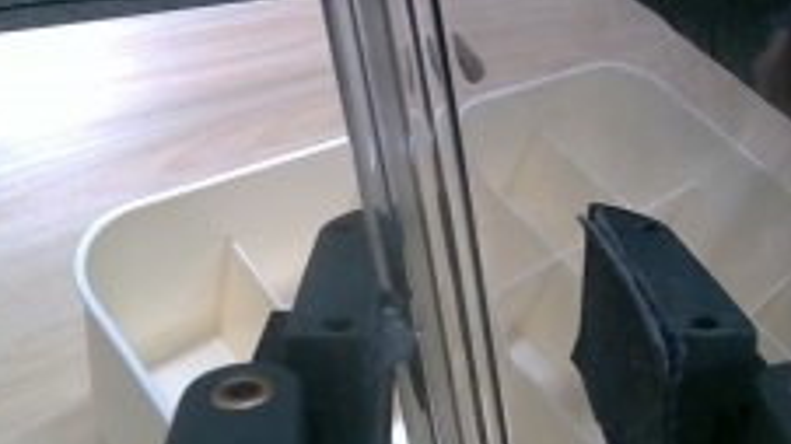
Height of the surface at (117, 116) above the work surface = 0.0 cm
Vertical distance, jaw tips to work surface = 16.9 cm
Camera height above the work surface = 24.7 cm
